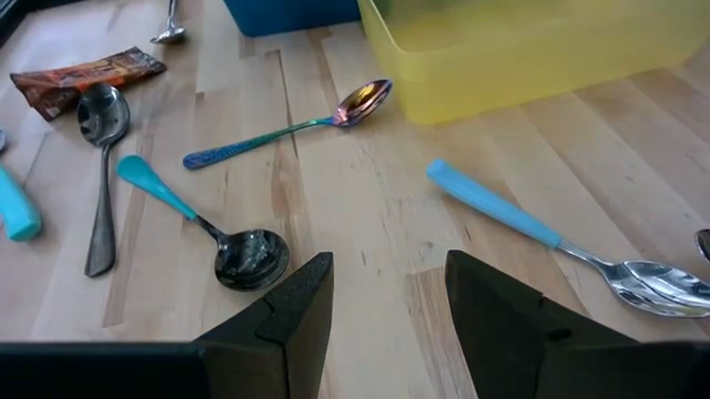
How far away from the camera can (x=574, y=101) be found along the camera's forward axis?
0.27 m

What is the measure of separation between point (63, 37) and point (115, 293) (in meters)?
0.44

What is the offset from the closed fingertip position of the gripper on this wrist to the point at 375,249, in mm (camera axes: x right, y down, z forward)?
(0, 9, 108)

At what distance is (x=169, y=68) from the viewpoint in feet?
1.25

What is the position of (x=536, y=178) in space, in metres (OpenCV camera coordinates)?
(0.117, -0.016, 0.235)

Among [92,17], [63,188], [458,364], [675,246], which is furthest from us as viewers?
[92,17]

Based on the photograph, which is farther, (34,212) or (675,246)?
(34,212)

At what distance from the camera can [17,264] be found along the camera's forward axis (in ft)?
0.80

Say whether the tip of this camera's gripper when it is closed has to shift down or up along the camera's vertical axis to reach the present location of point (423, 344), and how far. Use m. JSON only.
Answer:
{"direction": "down", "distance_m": 0.052}

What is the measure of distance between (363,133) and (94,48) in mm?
385

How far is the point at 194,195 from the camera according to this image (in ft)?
0.86

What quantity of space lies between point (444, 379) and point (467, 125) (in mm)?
181

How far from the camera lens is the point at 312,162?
0.27 metres

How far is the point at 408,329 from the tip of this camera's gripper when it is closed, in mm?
92

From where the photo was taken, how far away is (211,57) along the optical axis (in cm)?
38.6

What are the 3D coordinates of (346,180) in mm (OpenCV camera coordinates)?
(-8, -16, 254)

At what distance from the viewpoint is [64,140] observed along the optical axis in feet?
1.07

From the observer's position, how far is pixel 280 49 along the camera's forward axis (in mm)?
376

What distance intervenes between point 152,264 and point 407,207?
0.556 ft

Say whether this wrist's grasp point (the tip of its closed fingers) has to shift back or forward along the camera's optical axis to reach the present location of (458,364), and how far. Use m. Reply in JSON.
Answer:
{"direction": "forward", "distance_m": 0.064}

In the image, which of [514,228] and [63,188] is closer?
[514,228]

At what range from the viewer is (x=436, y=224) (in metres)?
0.22

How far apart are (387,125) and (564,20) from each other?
0.13m

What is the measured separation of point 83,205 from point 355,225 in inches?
8.39

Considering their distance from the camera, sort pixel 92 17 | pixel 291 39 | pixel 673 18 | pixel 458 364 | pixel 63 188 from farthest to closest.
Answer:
pixel 92 17, pixel 291 39, pixel 63 188, pixel 673 18, pixel 458 364

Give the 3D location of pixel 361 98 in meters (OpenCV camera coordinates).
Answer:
(0.002, -0.082, 0.280)

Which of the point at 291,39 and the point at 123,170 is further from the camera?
the point at 291,39
